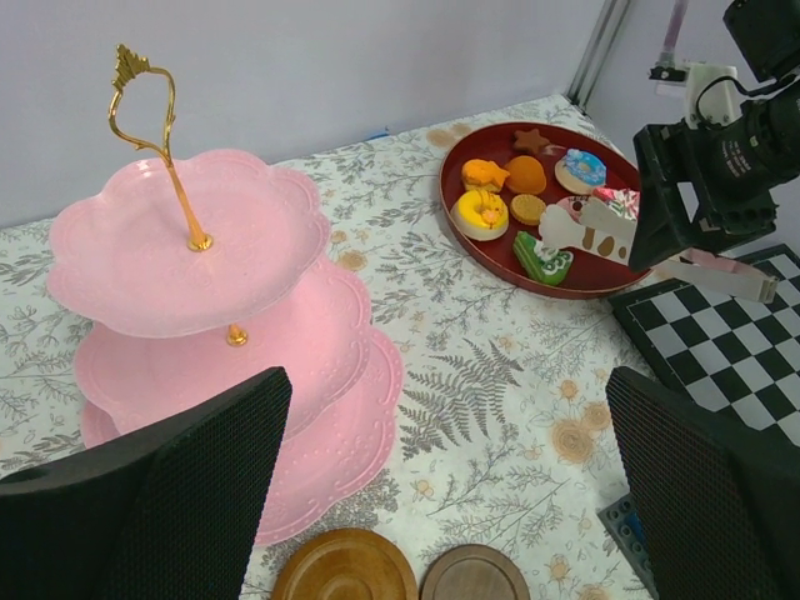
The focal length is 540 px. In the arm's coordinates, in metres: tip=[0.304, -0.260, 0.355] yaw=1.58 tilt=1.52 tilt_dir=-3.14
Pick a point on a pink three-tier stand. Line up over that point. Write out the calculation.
Pink three-tier stand: at (211, 290)
Going straight down, the gripper lands at: (371, 589)
Offset right in the picture ≈ -0.115 m
Offset up in the picture ≈ 0.114 m
Picture right, in the arm's axes = (cos(yaw), sin(yaw)) = (cos(1.58), sin(1.58)) = (-0.009, 1.000)
Picture up, in the arm's axes = (-sin(yaw), cos(yaw)) = (-1.000, -0.009)
Move = offset right * picture right + offset up * picture up = -0.115 * (-0.009, 1.000) + 0.114 * (-1.000, -0.009) = (-0.113, -0.116) m
Target = tip + move = (0.304, -0.260) + (-0.113, -0.116) = (0.191, -0.376) m
Length of the move = sqrt((-0.113)^2 + (-0.116)^2) = 0.162 m
Lined up to begin with (within 0.02 m)? 0.162 >= 0.02, so no
